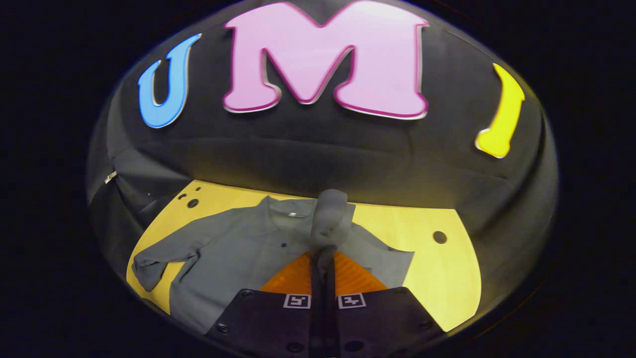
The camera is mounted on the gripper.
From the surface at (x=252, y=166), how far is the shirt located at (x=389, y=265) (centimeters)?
46.2 cm
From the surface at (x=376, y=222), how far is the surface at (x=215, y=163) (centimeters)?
53.2 cm
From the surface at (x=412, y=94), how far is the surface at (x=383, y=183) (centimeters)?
27.2 cm
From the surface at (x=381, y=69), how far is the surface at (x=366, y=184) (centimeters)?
32.4 cm
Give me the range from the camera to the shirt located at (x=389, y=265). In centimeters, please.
30.4 cm
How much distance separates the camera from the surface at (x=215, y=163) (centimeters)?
41.6 cm
